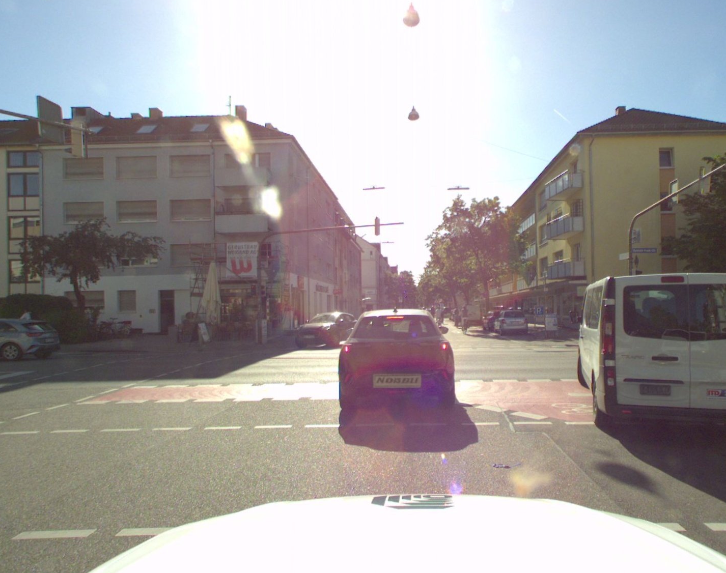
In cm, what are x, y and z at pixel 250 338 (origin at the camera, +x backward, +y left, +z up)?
(-2728, 597, -280)

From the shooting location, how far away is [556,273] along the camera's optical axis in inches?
1266

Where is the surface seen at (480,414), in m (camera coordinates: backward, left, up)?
(-6.89, -1.71, -1.82)

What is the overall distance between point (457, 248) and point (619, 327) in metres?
33.4

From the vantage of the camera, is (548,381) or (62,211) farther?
(62,211)

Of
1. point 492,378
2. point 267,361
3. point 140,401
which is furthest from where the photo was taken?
point 267,361

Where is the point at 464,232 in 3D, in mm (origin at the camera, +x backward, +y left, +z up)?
(-38277, -8062, 4159)

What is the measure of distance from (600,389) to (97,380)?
36.8ft

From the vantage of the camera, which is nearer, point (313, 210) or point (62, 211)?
point (62, 211)

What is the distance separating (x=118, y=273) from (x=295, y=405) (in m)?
28.5

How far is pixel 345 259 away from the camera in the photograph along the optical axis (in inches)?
2217

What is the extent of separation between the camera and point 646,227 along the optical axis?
2920 cm

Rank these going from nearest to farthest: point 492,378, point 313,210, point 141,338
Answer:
point 492,378
point 141,338
point 313,210

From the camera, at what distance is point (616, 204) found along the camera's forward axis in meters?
29.5

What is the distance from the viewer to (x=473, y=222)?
133 ft

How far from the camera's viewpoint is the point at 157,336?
31.3 meters

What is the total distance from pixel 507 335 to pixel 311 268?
51.8 feet

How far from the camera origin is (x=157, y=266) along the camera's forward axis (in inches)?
1278

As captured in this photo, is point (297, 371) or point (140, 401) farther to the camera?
point (297, 371)

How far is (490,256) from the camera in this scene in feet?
119

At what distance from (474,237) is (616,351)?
107 feet

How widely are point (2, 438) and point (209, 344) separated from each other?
17773 millimetres

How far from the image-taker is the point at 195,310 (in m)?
32.0
